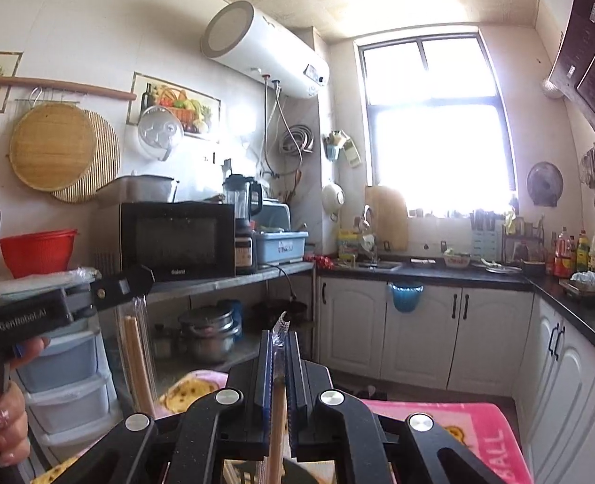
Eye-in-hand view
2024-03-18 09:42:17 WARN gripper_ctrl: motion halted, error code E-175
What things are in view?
Microwave, blender, water heater, cutting boards, pots, cabinets, window, gripper.
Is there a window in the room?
Yes, there is a bright window on the far wall.
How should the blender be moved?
Hold it firmly by the base and keep it upright so the jar doesn't tip off.
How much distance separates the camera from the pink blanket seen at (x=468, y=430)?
About 0.418 m from the camera.
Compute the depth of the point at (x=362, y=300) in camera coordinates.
Approximately 1.566 m.
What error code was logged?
The logged error code was E-175.
